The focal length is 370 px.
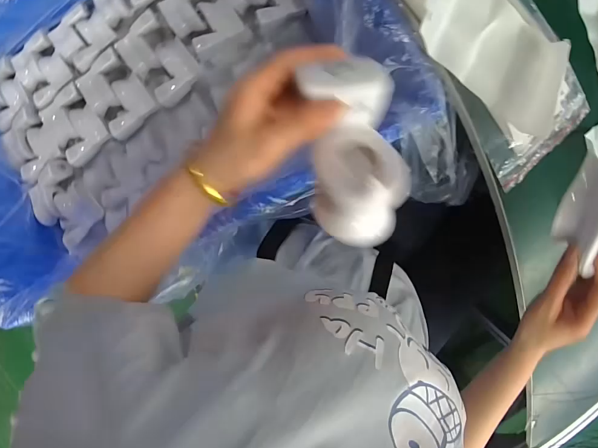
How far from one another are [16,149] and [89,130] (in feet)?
0.571

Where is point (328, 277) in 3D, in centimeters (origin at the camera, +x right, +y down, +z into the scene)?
(3.5, 6.1, 42.7)

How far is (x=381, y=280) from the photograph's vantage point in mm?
438

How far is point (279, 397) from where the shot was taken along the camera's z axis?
189 millimetres

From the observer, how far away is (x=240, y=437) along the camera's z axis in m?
0.159

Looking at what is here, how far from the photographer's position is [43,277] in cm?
48.9

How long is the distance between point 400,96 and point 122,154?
0.511m

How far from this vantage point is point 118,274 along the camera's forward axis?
0.918 feet

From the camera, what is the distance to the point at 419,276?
2.125ft

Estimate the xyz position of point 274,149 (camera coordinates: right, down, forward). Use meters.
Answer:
(-0.016, -0.050, 0.252)

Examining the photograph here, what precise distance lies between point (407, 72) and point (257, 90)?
227 mm

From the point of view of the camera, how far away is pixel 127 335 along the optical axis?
0.205 meters

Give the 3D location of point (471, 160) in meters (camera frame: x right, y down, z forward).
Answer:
(0.231, -0.079, 0.445)

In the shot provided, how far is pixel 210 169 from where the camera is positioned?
25.8cm

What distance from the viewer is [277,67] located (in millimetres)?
252
